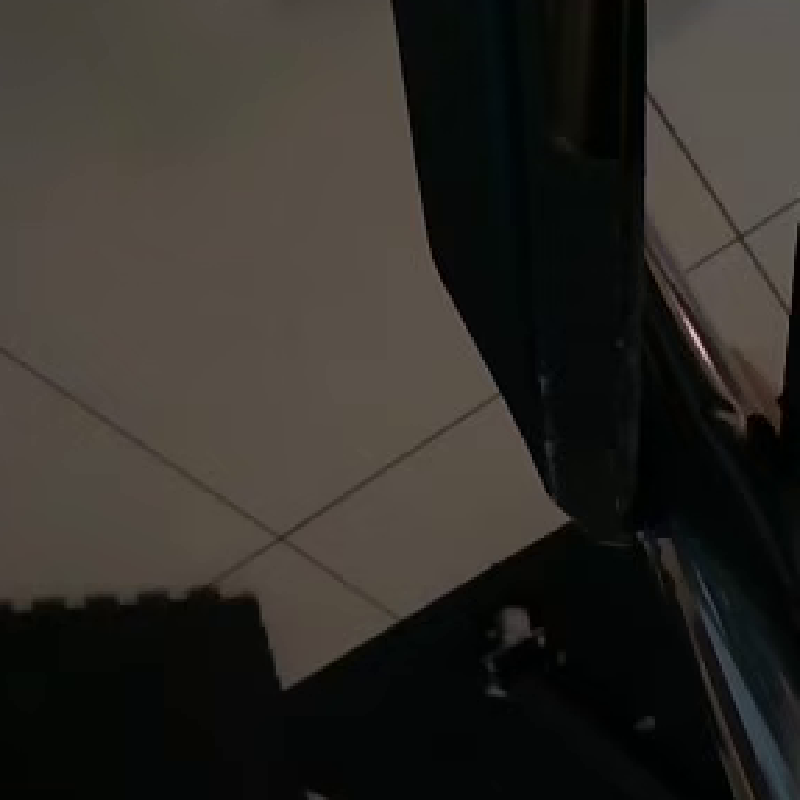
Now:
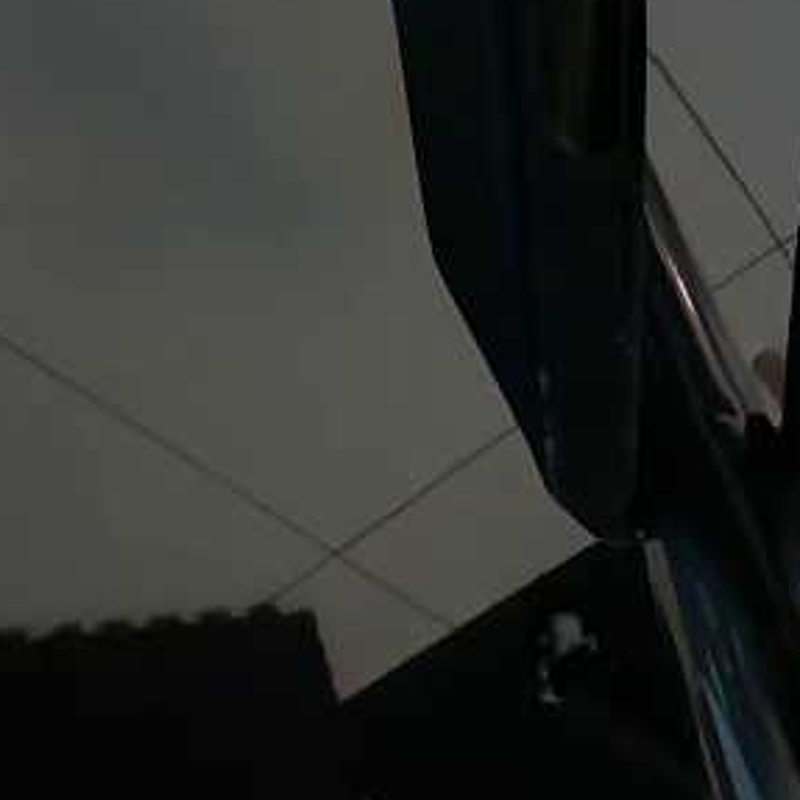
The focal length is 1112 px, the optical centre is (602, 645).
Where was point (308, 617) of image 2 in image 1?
[250, 602]
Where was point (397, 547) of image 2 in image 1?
[343, 533]
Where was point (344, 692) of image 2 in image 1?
[286, 680]
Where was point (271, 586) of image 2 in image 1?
[213, 570]
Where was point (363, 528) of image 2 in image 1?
[309, 512]
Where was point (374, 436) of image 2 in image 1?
[322, 418]
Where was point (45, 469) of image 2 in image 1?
out of view
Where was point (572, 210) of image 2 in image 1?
on the gripper
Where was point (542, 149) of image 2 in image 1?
on the gripper
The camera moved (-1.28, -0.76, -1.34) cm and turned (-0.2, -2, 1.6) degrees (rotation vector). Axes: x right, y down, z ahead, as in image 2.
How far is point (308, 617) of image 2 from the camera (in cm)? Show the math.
Match in image 1: (250, 602)
Lens distortion: small
With the camera's turn undone = (250, 602) rotated by (0.2, 2, -1.6) degrees = (291, 608)
Disparity in x = 291 - 308 = -17 px
Pixels from centre = 291 - 602 = -311 px
Depth = (focal length × move right - pixels from centre × move ahead) / disparity = (1112 × (-1.28) - (-311) × (-1.34)) / (-17) = (-1423.36 - 416.74) / (-17) = -1840.1 / (-17) = 108.2 cm
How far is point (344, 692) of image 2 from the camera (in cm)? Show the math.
Match in image 1: (286, 680)
Lens distortion: small
With the camera's turn undone = (286, 680) rotated by (0.2, 2, -1.6) degrees = (329, 684)
Disparity in x = 329 - 344 = -15 px
Pixels from centre = 329 - 602 = -273 px
Depth = (focal length × move right - pixels from centre × move ahead) / disparity = (1112 × (-1.28) - (-273) × (-1.34)) / (-15) = (-1423.36 - 365.82) / (-15) = -1789.18 / (-15) = 119.3 cm
